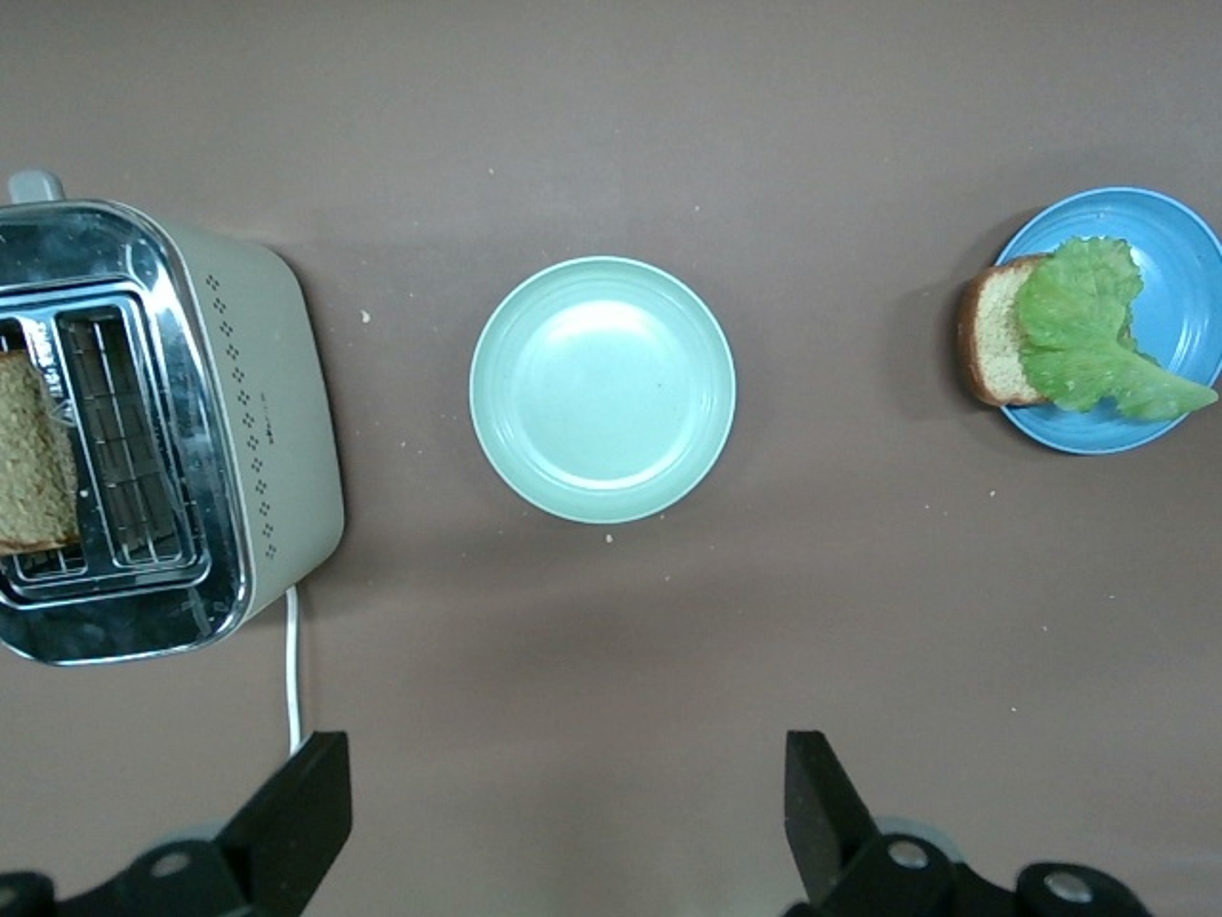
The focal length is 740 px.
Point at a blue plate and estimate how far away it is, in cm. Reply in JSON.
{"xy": [1177, 253], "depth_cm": 56.2}
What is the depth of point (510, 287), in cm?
56.2
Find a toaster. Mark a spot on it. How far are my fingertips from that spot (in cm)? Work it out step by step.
Where the fingertips would meet: pixel (570, 746), depth ≈ 16.4 cm
Toaster: pixel (167, 335), depth ≈ 38.4 cm
Forward = object depth - fingertip depth = 38.4 - 16.4 = 22.0 cm
Right of the fingertips ≈ -22.5 cm
Down from the fingertips ≈ -13.1 cm
Total distance = √(forward² + right² + down²) = √(22.0² + (-22.5)² + (-13.1)²) = 34.1 cm
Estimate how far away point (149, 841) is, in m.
0.628
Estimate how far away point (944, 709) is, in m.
0.629
